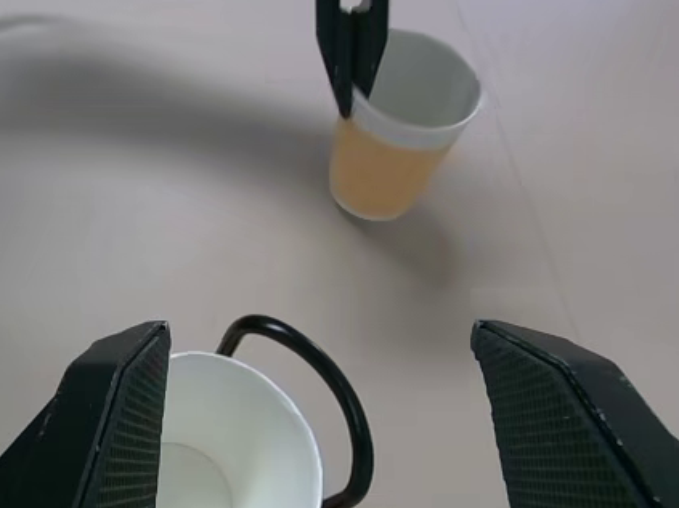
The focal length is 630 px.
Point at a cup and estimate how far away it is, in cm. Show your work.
Position in the image: (398, 133)
Edge pixels: (348, 210), (449, 46)
Span in the image = sqrt((449 - 348)^2 + (210 - 46)^2) = 193 px
Real span ≈ 10.4 cm
Depth = focal length * real span / span in the image = 630 * 10.4 / 193 = 33.9 cm
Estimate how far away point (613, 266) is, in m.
0.41
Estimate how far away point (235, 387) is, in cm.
22.0
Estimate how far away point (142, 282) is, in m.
0.32
